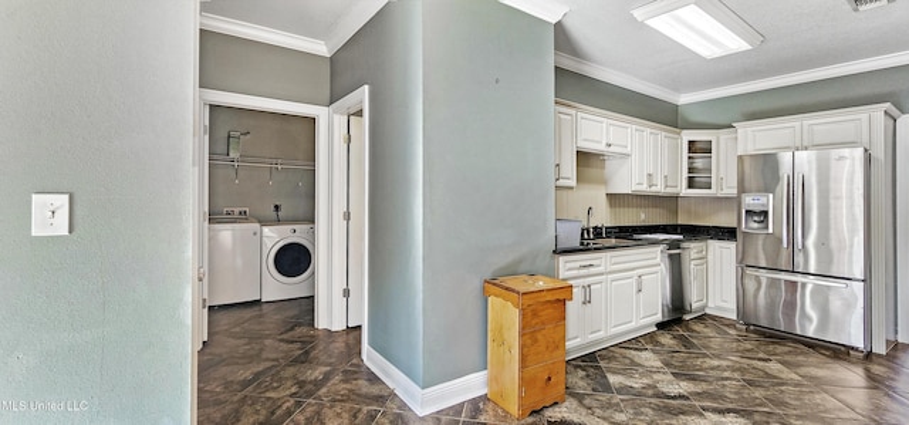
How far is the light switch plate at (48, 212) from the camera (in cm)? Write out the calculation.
Edge pixels: (50, 192), (50, 236)
Physical size ≈ 12.5 cm
Apparent size = 236 − 192 = 44 px
Focal length ≈ 400 px
Distance from the camera = focal length × physical size ÷ apparent size = 400 × 12.5 ÷ 44 = 113.6 cm
